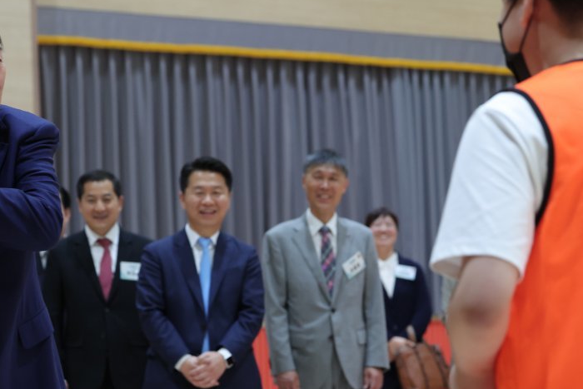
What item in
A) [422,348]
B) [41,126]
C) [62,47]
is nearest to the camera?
[41,126]

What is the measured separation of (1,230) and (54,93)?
7223mm

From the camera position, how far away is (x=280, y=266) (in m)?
6.13

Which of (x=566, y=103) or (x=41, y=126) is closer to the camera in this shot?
(x=566, y=103)

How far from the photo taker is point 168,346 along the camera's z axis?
537 cm

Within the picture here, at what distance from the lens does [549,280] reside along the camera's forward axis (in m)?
1.77

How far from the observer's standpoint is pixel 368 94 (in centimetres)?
1087

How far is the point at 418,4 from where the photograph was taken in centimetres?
1121

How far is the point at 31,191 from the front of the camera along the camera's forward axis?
8.39 ft

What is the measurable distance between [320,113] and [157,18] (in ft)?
5.79

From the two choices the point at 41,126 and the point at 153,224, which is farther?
the point at 153,224

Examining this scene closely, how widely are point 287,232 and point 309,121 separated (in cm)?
446

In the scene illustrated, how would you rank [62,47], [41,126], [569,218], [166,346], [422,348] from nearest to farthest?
[569,218]
[41,126]
[166,346]
[422,348]
[62,47]

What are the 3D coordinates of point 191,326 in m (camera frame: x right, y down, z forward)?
(-0.47, 0.62, 5.52)

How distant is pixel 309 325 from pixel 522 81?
414 centimetres

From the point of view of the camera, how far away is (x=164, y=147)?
32.1 feet

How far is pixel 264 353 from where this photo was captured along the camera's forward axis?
9852mm

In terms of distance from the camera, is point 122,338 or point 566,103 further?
point 122,338

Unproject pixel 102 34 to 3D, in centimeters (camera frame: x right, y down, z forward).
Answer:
(-154, -131, 958)

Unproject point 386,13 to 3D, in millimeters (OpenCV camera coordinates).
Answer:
(876, -1679, 11025)

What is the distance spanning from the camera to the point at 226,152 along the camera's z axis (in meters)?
10.1

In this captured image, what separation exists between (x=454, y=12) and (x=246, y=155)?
8.80ft

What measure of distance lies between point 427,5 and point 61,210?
9121 mm
